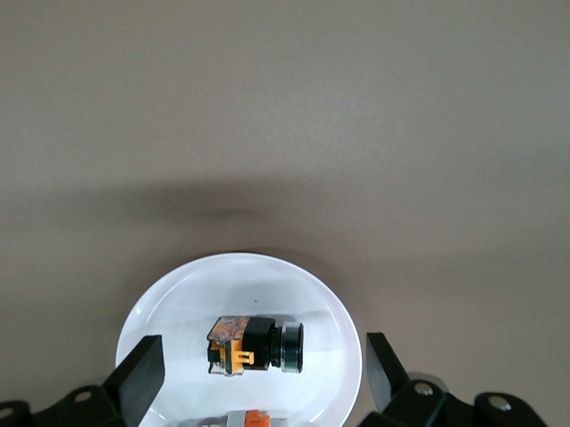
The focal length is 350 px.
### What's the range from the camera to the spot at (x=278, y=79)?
24.4 cm.

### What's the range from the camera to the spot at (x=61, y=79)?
23.7 cm.

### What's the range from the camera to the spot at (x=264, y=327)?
24.7 cm.

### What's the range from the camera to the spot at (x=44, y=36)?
23.2 cm.

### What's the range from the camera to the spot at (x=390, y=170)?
25.8 cm.

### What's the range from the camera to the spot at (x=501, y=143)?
25.9 cm.

